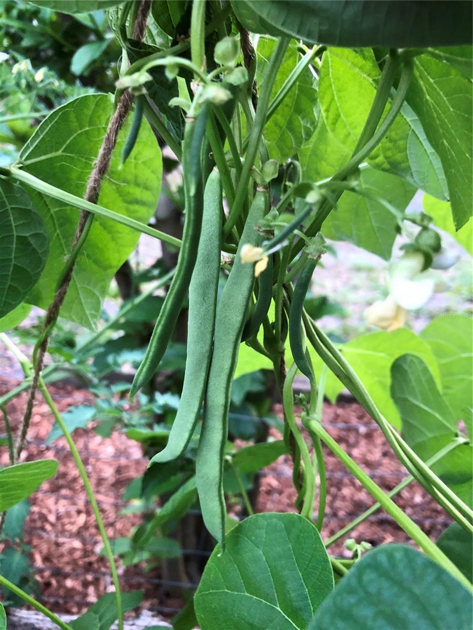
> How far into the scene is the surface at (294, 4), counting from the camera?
About 28.0 cm from the camera.
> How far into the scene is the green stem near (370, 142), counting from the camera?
About 32.2 cm from the camera.
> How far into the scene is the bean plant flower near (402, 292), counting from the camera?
About 28.8 cm from the camera.
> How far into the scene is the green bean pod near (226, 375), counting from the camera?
About 31.6 cm from the camera.
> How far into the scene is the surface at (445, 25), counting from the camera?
About 27.4 cm from the camera.
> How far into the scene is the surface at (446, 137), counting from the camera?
About 38.3 cm from the camera.
